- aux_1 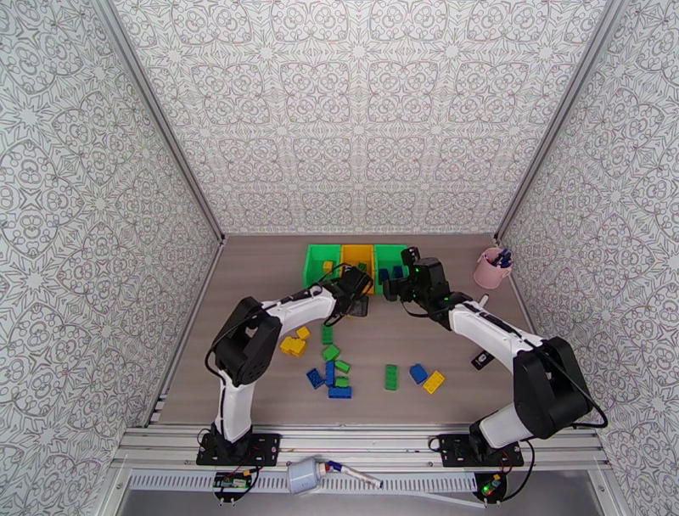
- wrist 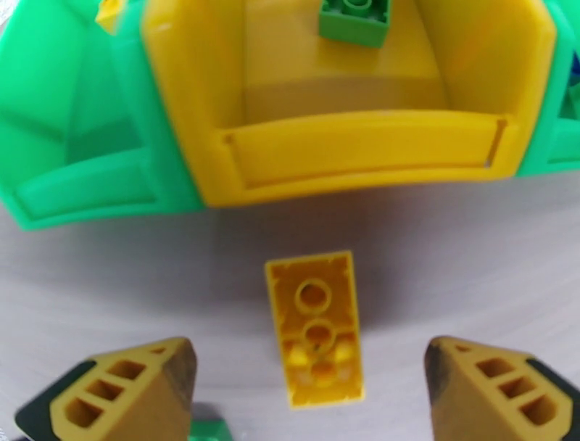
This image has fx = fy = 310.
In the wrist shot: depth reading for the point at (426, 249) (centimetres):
13.0
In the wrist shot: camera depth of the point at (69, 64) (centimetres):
12.9
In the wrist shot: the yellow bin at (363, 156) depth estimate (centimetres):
9.2
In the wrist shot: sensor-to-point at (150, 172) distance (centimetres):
8.9
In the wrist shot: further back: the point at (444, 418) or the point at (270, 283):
point at (270, 283)
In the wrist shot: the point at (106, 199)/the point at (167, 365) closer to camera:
point at (167, 365)
